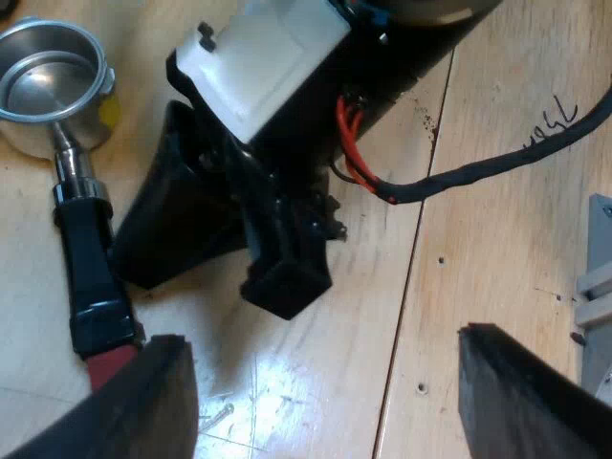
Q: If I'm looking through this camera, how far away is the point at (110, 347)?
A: 24.2 centimeters.
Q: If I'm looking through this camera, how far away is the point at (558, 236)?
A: 34.0 centimeters.
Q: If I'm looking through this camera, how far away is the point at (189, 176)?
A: 20.3 centimeters.
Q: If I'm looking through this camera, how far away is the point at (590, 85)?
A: 39.1 centimeters.
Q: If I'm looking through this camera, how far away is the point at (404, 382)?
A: 28.8 centimeters.
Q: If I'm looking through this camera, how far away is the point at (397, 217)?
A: 32.3 centimeters.
